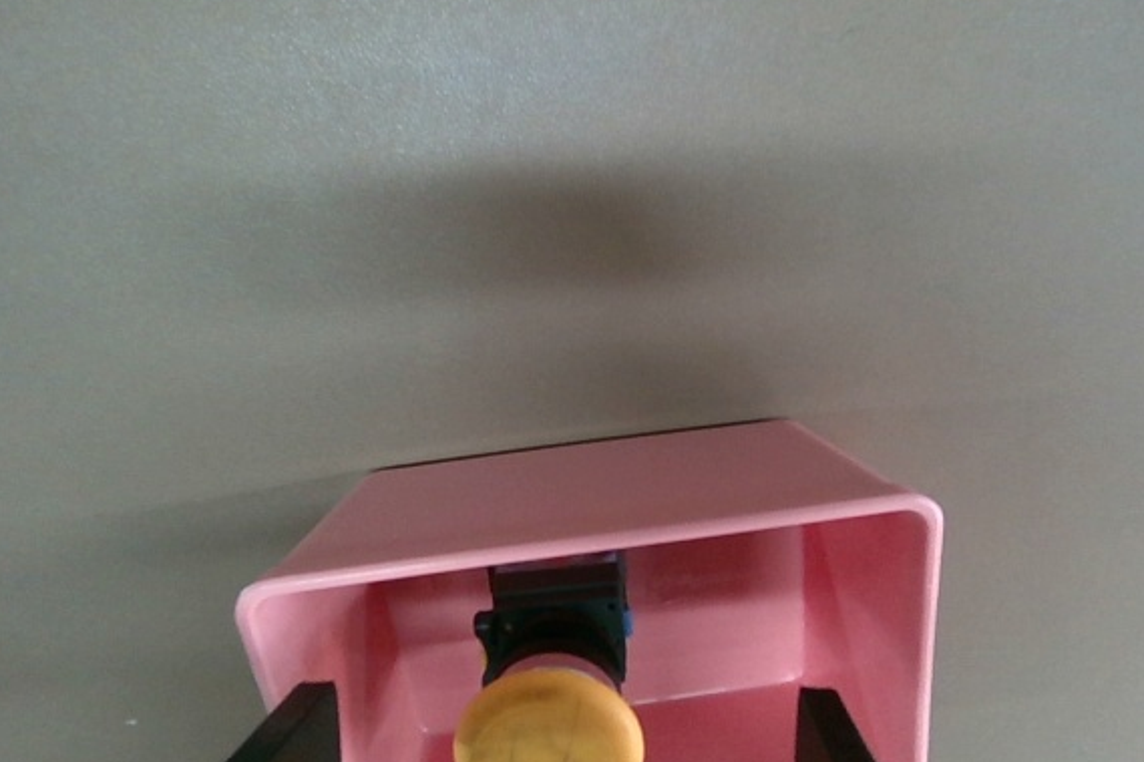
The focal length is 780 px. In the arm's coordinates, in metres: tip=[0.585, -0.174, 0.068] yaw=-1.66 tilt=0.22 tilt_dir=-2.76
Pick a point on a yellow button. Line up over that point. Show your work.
Yellow button: pixel (549, 744)
Where the gripper would land: (575, 706)
Error right in the picture ~ -0.005 m
Error up in the picture ~ -0.001 m
Picture right, in the arm's axes = (cos(yaw), sin(yaw)) = (cos(-1.66), sin(-1.66)) = (-0.089, -0.996)
Picture up, in the arm's axes = (-sin(yaw), cos(yaw)) = (0.996, -0.089)
Move = error right * picture right + error up * picture up = -0.005 * (-0.089, -0.996) + (-0.001) * (0.996, -0.089) = (-0.001, 0.005) m
Target = tip + move = (0.585, -0.174) + (-0.001, 0.005) = (0.584, -0.169) m
Length of the move = sqrt((-0.001)**2 + 0.005**2) = 0.005 m
Already lined up (within 0.02 m)? 0.005 < 0.02, so yes
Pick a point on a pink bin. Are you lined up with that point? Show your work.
Pink bin: pixel (861, 541)
Where the gripper would land: (575, 706)
Error right in the picture ~ 0.075 m
Error up in the picture ~ 0.017 m
Picture right, in the arm's axes = (cos(yaw), sin(yaw)) = (cos(-1.66), sin(-1.66)) = (-0.089, -0.996)
Picture up, in the arm's axes = (-sin(yaw), cos(yaw)) = (0.996, -0.089)
Move = error right * picture right + error up * picture up = 0.075 * (-0.089, -0.996) + 0.017 * (0.996, -0.089) = (0.010, -0.076) m
Target = tip + move = (0.585, -0.174) + (0.010, -0.076) = (0.595, -0.250) m
Length of the move = sqrt(0.010**2 + (-0.076)**2) = 0.077 m
Lined up (within 0.02 m)? 0.077 >= 0.02, so no
